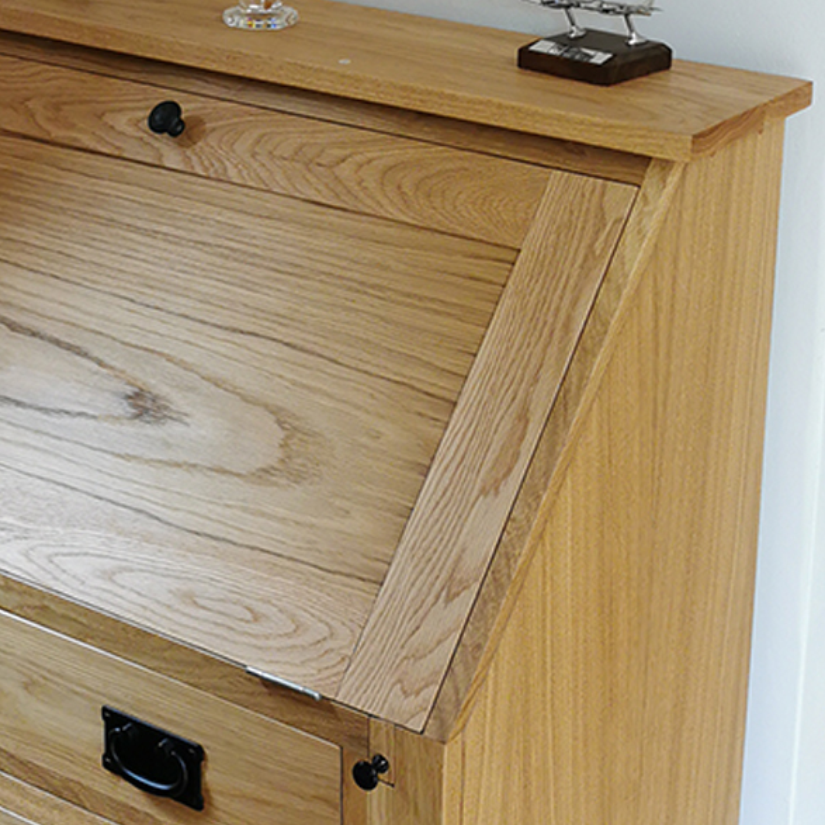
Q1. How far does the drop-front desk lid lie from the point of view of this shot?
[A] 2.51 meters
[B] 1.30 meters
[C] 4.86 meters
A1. [A] 2.51 meters

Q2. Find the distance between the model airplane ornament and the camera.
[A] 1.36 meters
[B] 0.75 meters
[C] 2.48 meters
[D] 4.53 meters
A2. [C] 2.48 meters

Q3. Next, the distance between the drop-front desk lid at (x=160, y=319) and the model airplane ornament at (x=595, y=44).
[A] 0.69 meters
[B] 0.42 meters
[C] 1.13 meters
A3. [B] 0.42 meters

